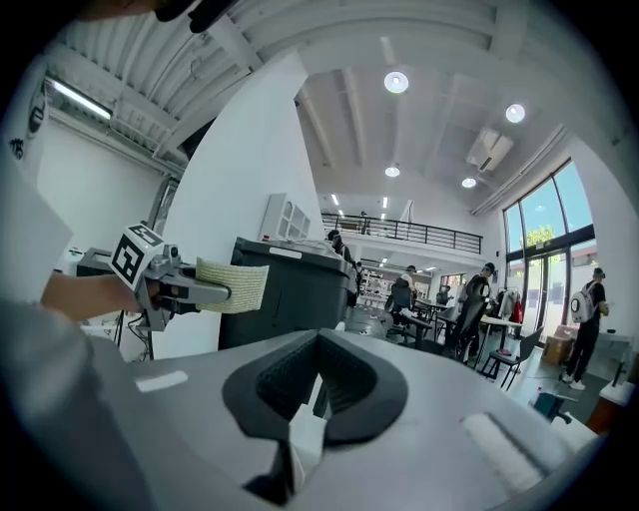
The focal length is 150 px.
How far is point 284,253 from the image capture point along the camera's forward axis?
1.735 feet

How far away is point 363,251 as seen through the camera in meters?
5.716

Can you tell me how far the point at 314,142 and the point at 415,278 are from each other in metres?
6.305

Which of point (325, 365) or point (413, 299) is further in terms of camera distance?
point (413, 299)

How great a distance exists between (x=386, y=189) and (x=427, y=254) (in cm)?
284.6

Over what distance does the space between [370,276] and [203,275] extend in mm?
5621

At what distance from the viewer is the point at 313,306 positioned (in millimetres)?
565

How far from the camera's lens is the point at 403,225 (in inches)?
206.61

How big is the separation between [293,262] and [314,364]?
1.643 feet

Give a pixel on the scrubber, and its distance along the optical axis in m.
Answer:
(232, 286), 0.224 m

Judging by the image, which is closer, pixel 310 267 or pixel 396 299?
pixel 310 267

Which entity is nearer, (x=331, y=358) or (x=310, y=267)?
(x=331, y=358)

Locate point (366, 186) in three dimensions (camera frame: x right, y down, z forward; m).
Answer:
(1.819, -2.692, 5.318)

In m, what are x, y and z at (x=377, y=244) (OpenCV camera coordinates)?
(2.164, -0.451, 5.346)

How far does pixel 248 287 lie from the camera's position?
0.243 m

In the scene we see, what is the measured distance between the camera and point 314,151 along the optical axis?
514.3 centimetres

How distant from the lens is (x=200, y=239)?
0.446m

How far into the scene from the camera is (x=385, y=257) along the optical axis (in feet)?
18.433
